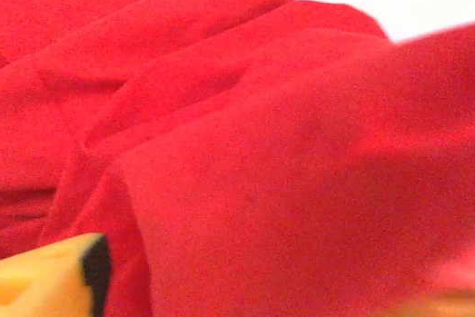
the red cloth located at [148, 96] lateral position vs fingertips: 1.5 inches left
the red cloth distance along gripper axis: 4.3 inches
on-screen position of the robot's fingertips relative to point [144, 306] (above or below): above
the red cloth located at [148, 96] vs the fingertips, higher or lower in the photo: higher
